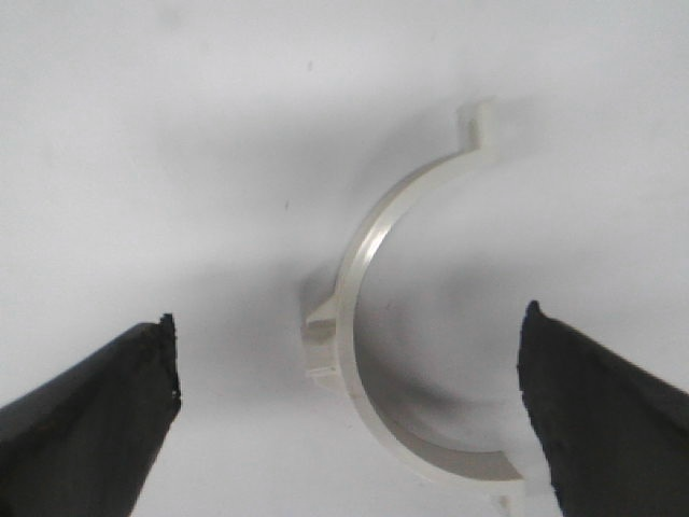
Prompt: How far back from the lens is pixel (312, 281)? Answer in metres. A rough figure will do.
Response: Pixel (312, 281) sits about 0.19 metres away.

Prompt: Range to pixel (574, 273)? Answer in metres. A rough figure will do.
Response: The camera is 0.21 metres from pixel (574, 273).

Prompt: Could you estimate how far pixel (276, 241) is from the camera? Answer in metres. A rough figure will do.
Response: Roughly 0.19 metres.

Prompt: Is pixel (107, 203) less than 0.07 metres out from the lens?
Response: no

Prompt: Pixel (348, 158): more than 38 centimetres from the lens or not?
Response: no

